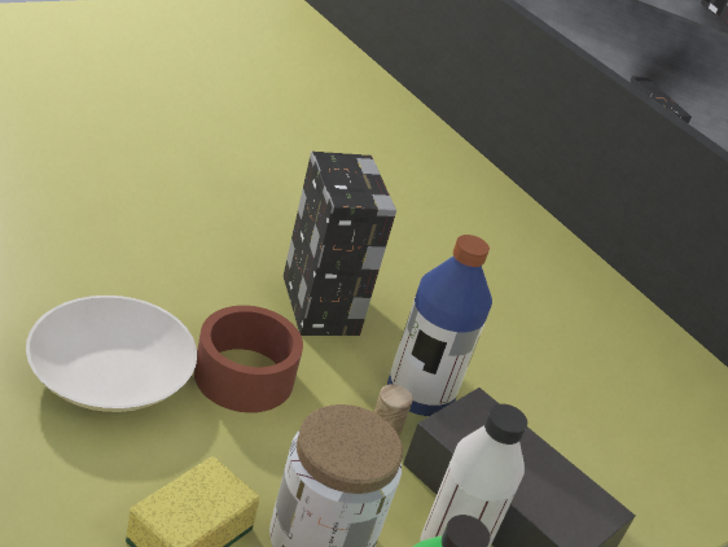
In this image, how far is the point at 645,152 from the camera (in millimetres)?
1199

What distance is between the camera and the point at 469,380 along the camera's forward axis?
104.3 centimetres

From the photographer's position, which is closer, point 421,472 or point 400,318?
point 421,472

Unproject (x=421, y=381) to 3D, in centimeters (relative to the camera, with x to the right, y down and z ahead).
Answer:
(5.4, 10.1, 96.3)

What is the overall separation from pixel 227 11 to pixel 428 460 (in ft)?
3.103

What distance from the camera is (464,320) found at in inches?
36.10

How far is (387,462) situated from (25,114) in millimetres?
721

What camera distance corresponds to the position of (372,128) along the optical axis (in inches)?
55.71

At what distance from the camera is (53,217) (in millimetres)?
1102

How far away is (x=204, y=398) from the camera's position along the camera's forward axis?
94.0 cm

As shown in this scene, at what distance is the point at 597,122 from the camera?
1249mm

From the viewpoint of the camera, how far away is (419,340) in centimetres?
94.3

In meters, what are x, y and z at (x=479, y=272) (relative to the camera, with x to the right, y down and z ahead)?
(0.103, -0.001, 0.916)

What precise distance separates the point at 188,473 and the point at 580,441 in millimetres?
400

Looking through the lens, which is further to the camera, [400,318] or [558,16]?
[558,16]

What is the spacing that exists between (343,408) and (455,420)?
0.149m

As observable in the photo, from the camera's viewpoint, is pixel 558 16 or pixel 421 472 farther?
pixel 558 16
